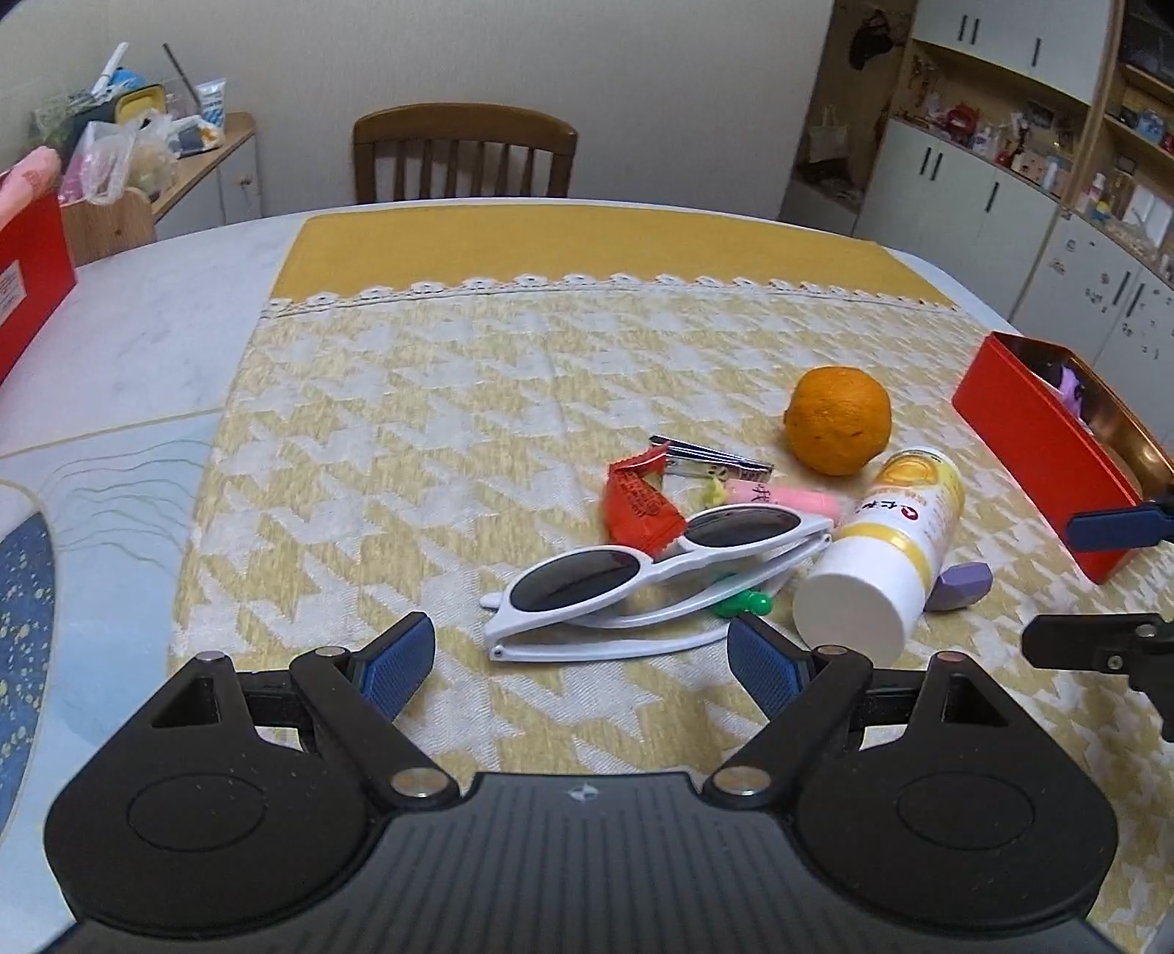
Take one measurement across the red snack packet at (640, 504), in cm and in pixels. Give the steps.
True size ~ 2.5 cm
Edge pixels: (604, 515), (666, 498)
Size in pixels = sqrt((666 - 604)**2 + (515 - 498)**2) = 64 px
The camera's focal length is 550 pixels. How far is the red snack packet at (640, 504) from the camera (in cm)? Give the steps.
Depth = focal length * true size / size in pixels = 550 * 2.5 / 64 = 21.5 cm
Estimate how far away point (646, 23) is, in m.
0.856
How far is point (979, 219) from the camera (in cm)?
164.4
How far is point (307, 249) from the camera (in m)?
0.371
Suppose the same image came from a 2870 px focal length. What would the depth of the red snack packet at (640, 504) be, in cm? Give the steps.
Depth = focal length * true size / size in pixels = 2870 * 2.5 / 64 = 112.1 cm
